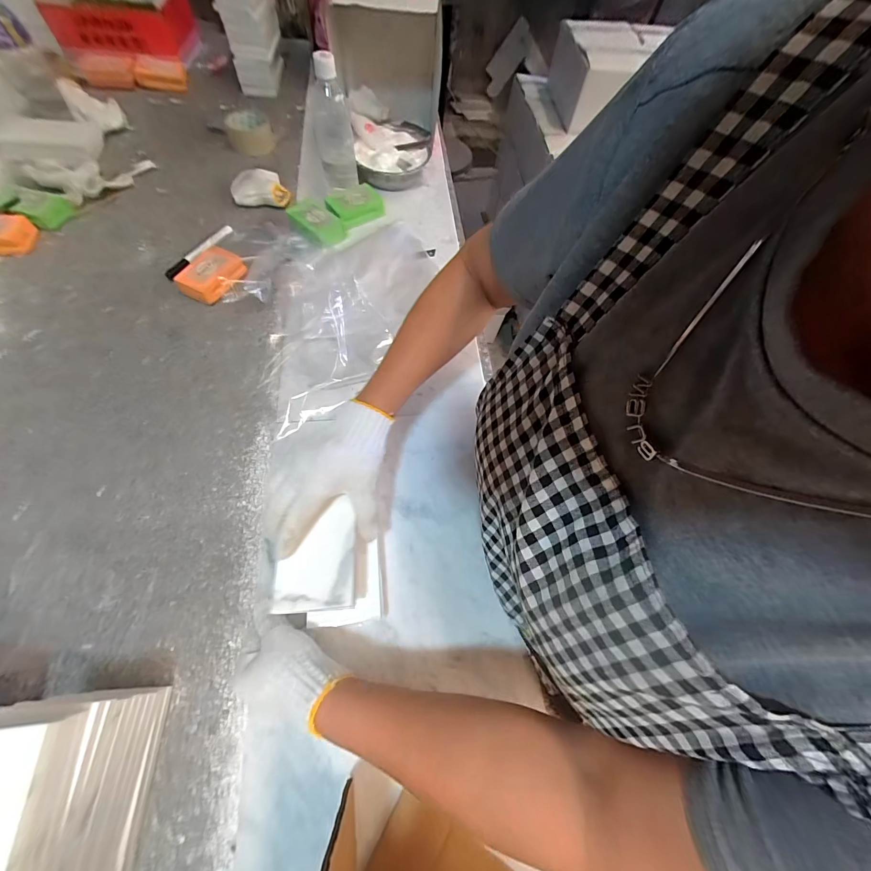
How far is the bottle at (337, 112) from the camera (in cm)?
64.0
